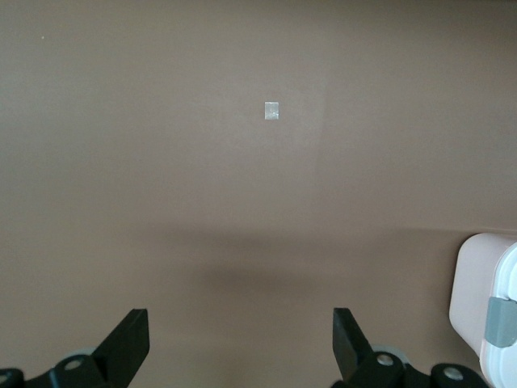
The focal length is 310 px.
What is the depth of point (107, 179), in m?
0.574
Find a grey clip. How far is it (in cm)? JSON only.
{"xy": [502, 317], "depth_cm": 42.7}
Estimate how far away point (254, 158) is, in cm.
56.3
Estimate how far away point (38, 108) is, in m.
0.558
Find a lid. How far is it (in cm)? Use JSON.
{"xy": [499, 343], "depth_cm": 43.1}
